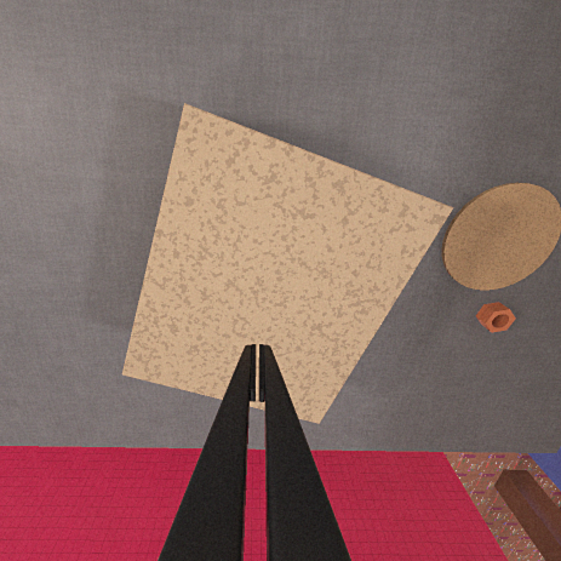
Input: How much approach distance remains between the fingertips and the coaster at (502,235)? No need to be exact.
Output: 16 centimetres
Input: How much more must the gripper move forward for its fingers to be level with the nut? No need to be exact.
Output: 16 centimetres
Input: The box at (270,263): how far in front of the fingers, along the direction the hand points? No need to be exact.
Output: 10 centimetres
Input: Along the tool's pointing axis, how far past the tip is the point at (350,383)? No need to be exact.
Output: 17 centimetres
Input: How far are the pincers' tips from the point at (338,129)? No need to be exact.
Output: 19 centimetres
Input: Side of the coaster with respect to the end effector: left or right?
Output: Right
